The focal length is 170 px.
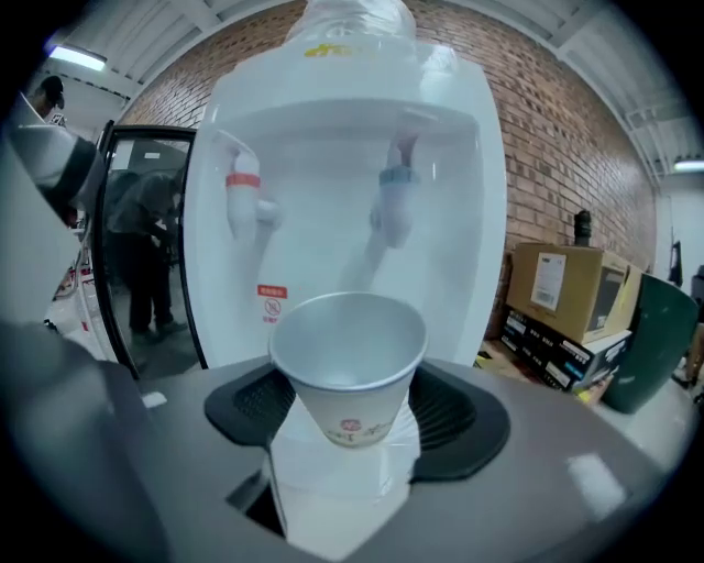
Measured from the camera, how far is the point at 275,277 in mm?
157

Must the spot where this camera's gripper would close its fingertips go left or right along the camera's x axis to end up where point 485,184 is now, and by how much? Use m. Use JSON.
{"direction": "right", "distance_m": 0.115}

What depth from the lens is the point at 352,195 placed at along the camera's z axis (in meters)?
0.140

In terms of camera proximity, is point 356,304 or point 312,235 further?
point 312,235

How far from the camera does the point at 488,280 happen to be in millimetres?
123

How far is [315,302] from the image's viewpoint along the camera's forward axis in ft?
0.302

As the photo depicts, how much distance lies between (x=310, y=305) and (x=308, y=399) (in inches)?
1.89

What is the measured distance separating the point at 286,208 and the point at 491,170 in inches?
7.18

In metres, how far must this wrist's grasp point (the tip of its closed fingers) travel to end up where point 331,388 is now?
0.061

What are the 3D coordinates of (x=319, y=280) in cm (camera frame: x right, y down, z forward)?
(-3.2, 0.2, 15.8)

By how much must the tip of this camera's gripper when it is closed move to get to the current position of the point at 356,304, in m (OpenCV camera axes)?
(0.010, -0.038, -0.012)

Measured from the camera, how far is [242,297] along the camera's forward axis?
6.28 inches

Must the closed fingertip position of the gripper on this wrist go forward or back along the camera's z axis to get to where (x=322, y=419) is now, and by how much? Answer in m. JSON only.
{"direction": "back", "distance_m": 0.039}

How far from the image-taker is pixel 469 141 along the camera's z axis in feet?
0.301

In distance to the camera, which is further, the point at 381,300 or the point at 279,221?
the point at 279,221

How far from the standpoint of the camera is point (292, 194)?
14.2cm

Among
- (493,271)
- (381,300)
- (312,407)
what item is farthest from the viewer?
(493,271)

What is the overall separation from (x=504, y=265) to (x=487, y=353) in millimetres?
327

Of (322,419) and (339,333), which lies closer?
(322,419)

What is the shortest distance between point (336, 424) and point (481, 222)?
17.2 cm

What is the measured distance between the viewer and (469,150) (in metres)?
0.097

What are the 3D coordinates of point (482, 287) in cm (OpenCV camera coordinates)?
(11.5, 0.8, 12.5)

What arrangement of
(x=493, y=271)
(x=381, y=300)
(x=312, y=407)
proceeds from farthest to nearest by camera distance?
1. (x=493, y=271)
2. (x=381, y=300)
3. (x=312, y=407)

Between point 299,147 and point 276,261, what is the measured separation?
113 mm

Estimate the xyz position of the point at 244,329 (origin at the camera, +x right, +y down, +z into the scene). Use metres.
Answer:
(-0.124, 0.059, 0.168)

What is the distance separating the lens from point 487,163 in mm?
95
